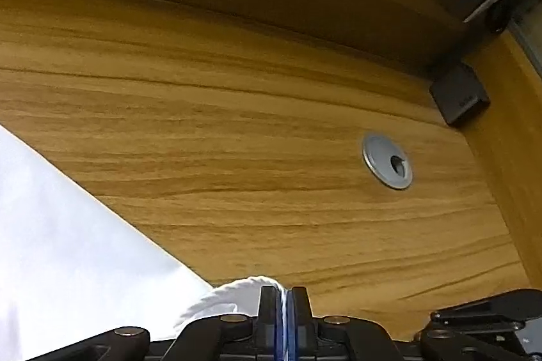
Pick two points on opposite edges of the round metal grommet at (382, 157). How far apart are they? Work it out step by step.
Physical span: about 5.7 cm
Edges: (363, 138), (409, 184)
Apparent span = sqrt((409 - 363)^2 + (184 - 138)^2) = 65 px
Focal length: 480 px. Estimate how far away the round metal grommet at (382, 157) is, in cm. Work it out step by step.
Depth = focal length * physical span / apparent span = 480 * 5.7 / 65 = 42.1 cm
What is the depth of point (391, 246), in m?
0.350
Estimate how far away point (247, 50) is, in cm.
38.2
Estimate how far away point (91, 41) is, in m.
0.291
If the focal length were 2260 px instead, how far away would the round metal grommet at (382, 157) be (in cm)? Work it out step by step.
Depth = focal length * physical span / apparent span = 2260 * 5.7 / 65 = 198.2 cm
